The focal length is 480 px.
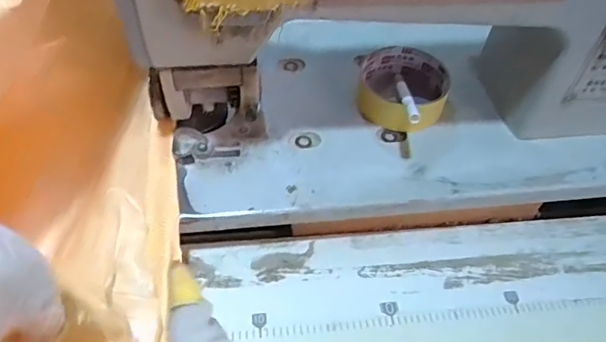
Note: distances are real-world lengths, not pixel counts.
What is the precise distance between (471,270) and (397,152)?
0.381 ft

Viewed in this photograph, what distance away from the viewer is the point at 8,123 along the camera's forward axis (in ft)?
1.164

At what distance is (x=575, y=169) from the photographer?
404 millimetres

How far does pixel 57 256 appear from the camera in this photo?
1.087 ft

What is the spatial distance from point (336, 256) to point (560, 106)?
0.222 meters

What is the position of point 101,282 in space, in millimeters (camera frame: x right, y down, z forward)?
(-138, 76, 329)

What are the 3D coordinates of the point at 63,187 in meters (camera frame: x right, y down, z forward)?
(-0.192, 0.013, 0.385)

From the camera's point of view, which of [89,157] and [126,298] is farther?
[89,157]

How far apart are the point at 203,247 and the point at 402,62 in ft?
0.817

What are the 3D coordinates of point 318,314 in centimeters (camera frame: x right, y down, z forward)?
(1.2, 11.0, 36.9)

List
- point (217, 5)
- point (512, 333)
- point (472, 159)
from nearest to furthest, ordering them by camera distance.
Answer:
point (217, 5) < point (512, 333) < point (472, 159)

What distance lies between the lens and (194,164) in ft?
1.261

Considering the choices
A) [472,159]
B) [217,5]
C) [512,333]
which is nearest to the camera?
[217,5]

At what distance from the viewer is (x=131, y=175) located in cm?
37.0

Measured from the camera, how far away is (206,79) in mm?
352

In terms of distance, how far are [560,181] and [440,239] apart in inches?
4.27

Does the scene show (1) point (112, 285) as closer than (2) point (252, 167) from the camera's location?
Yes

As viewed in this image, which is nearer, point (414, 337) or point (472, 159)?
point (414, 337)

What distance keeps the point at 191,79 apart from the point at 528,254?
0.314 metres

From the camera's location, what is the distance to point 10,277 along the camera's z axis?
0.730 feet

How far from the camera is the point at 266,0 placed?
11.06 inches

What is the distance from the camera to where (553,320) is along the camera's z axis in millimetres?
374
